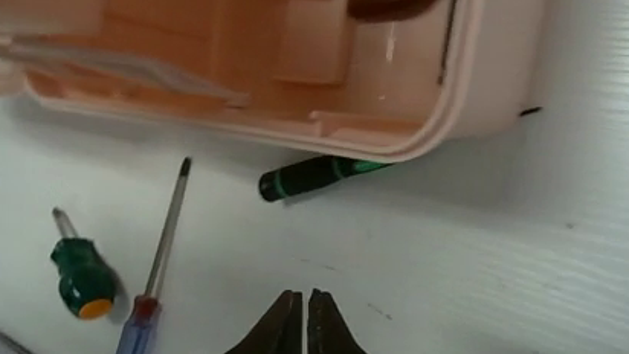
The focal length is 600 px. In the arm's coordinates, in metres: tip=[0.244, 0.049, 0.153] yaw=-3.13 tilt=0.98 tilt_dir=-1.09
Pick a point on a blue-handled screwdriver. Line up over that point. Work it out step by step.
Blue-handled screwdriver: at (139, 327)
Where the gripper would land: (496, 263)
Offset right in the image ~ -0.237 m
Offset up in the image ~ -0.056 m
Image right, in the arm's axes = (cos(yaw), sin(yaw)) = (cos(-3.13), sin(-3.13)) = (-1.000, -0.012)
Image up, in the arm's axes = (-sin(yaw), cos(yaw)) = (0.012, -1.000)
Move = offset right * image right + offset up * image up = -0.237 * (-1.000, -0.012) + (-0.056) * (0.012, -1.000) = (0.236, 0.059) m
Target = tip + move = (0.244, 0.049) + (0.236, 0.059) = (0.480, 0.108) m
Distance to move = sqrt(0.236**2 + 0.059**2) = 0.243 m
Already lined up (within 0.02 m)? 0.243 >= 0.02, so no
